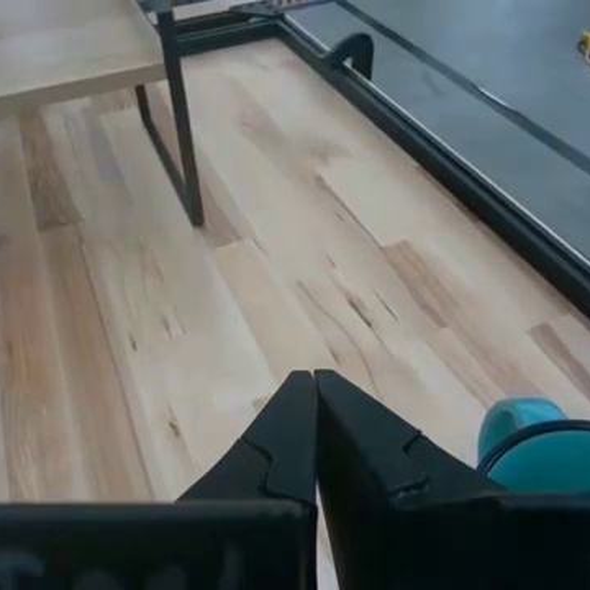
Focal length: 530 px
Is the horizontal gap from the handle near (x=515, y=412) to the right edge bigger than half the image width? no
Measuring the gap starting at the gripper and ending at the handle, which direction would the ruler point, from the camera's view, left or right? right
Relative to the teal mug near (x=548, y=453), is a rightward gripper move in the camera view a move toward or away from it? toward
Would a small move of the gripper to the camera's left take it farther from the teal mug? yes
